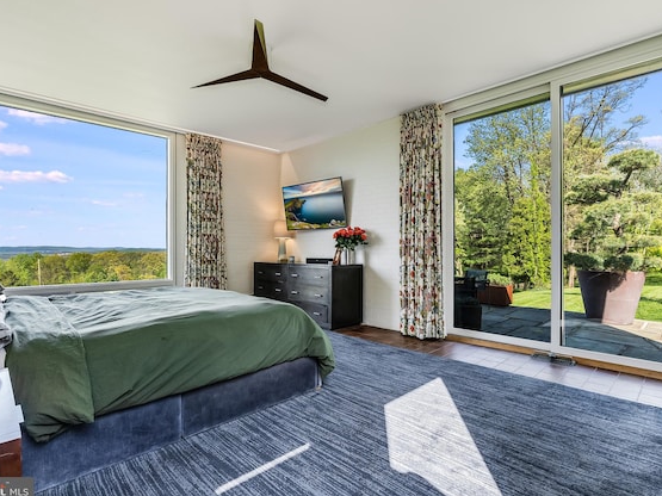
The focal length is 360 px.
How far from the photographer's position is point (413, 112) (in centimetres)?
437

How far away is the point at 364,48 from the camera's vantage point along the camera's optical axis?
299 cm

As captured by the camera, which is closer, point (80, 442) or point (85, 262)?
point (80, 442)

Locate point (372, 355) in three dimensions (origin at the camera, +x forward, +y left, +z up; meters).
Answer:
(3.53, -0.41, -1.06)

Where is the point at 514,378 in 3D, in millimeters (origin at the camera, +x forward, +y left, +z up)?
(2905, -1490, -1061)

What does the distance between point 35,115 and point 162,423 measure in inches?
166

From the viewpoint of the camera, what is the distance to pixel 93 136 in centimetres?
459

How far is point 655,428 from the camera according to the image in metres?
2.08

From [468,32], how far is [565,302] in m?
2.57

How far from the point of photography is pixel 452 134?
434 cm

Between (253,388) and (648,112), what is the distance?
389cm

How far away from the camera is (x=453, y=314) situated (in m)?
4.32

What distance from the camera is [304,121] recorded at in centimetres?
473

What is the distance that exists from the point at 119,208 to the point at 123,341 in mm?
3626

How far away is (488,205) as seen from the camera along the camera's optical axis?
13.3 feet

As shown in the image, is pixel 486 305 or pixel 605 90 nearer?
pixel 605 90

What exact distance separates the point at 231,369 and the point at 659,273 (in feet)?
11.5

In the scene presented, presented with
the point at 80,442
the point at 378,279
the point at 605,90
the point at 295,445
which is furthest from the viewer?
the point at 378,279

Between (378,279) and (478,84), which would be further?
(378,279)

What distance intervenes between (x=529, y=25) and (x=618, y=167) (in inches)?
60.4

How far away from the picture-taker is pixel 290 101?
13.4ft

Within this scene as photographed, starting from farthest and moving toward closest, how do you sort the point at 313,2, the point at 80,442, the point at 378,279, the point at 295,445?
the point at 378,279
the point at 313,2
the point at 295,445
the point at 80,442

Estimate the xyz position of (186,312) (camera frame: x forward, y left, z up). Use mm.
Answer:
(2128, 854, -385)
